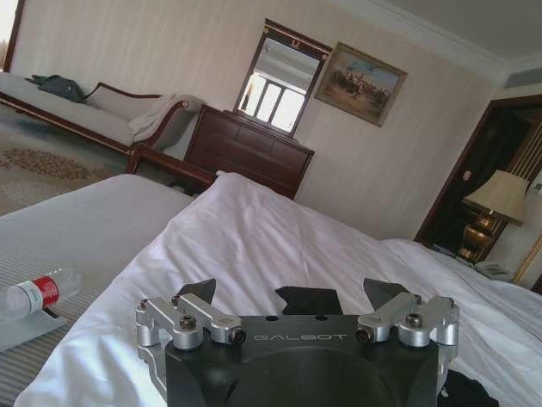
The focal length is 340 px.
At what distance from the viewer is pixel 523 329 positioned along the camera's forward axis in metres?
1.068

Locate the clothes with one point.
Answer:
(309,299)

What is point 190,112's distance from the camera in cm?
322.7

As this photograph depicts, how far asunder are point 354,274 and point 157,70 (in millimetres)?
3262

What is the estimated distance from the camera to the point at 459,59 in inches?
138.33

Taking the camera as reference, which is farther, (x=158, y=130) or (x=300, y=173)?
(x=300, y=173)

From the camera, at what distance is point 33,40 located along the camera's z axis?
348.8cm

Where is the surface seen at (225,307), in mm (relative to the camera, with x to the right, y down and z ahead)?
(-83, 192, 620)

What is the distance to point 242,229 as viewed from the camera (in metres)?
1.081

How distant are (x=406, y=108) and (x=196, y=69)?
2260 millimetres

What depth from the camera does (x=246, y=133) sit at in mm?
3232

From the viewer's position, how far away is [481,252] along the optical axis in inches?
102.70

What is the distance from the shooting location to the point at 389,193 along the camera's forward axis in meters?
3.820

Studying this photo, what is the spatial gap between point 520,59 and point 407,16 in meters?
1.172

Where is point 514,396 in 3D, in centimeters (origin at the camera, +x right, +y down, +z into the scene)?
(58.4, 46.2, 79.8)

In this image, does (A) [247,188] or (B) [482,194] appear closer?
(A) [247,188]

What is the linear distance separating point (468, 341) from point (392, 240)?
98.6cm

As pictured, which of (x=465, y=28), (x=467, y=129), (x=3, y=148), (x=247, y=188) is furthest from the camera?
(x=467, y=129)
